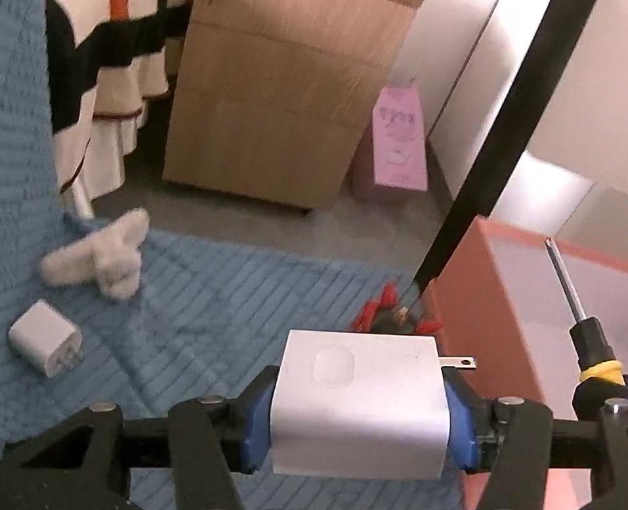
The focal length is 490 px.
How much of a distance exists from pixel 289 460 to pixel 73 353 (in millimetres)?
286

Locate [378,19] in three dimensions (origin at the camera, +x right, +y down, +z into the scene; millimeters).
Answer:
(112, -436, 829)

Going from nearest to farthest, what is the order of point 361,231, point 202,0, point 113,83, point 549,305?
point 549,305
point 113,83
point 202,0
point 361,231

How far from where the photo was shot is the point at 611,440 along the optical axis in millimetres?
76

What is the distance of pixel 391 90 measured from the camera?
1.284 metres

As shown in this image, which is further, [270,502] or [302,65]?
[302,65]

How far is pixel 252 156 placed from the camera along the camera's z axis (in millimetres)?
1042

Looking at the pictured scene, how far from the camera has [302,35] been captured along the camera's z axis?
0.850m

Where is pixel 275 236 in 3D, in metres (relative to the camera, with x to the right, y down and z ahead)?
(-0.086, -0.042, 1.104)

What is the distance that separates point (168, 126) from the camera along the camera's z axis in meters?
1.066

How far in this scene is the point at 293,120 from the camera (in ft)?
3.229

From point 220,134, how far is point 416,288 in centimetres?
64.9

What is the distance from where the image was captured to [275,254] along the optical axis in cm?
48.0

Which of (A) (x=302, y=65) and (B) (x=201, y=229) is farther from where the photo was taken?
(B) (x=201, y=229)

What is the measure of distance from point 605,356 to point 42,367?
35.1cm

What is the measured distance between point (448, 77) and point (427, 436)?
1.422m

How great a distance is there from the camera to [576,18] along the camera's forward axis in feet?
1.062

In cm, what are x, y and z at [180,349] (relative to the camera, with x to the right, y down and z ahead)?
(-10.8, 7.4, 37.8)

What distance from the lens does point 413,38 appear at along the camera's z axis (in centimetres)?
127.5

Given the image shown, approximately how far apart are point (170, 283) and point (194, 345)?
6.8 cm

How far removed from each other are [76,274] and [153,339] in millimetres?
87

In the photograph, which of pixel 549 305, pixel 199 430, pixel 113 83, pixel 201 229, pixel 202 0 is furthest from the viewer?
pixel 201 229

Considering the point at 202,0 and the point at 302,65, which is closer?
the point at 202,0
